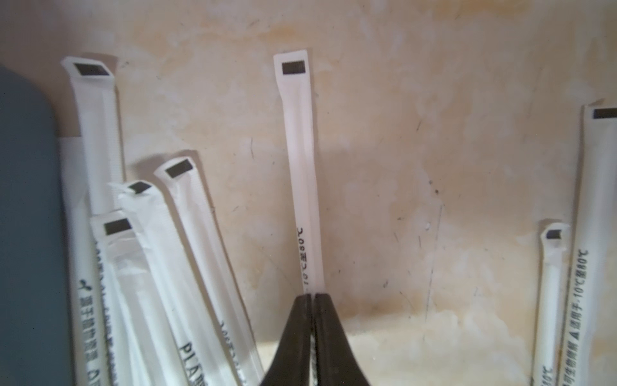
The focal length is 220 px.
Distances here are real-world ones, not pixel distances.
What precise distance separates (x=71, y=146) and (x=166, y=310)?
0.076 m

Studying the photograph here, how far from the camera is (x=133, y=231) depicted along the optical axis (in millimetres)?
91

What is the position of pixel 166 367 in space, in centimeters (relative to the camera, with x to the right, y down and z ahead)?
(-6.2, 7.2, 9.4)

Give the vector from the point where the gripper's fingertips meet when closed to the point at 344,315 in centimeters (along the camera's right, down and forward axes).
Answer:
(1.8, 0.8, 1.5)

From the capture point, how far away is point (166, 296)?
0.094 metres

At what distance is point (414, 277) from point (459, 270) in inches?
0.96

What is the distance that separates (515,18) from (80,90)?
205 millimetres

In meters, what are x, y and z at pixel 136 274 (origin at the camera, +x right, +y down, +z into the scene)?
(-0.072, 0.033, 0.091)

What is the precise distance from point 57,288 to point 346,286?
0.401ft

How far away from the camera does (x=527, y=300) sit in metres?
0.117

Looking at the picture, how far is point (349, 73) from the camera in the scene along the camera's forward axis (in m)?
0.103

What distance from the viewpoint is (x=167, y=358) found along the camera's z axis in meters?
0.094

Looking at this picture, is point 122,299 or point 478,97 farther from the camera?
point 478,97

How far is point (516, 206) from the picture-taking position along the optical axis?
11.4 cm

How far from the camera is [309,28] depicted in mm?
100

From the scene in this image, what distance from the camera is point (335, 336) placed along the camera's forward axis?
0.071 metres

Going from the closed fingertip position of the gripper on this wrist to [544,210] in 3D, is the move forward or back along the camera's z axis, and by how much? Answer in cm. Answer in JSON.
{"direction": "forward", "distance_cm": 2.0}

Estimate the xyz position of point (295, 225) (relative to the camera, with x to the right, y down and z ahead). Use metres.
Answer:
(-0.006, 0.015, 0.105)

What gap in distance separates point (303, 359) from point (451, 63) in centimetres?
13.6

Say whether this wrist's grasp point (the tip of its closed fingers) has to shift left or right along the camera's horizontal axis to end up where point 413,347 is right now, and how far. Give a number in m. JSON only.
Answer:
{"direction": "right", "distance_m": 0.055}

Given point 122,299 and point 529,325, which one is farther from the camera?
point 529,325

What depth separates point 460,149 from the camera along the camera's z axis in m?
0.110

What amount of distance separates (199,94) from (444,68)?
11.8cm

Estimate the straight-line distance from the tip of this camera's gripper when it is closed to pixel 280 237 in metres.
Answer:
0.034
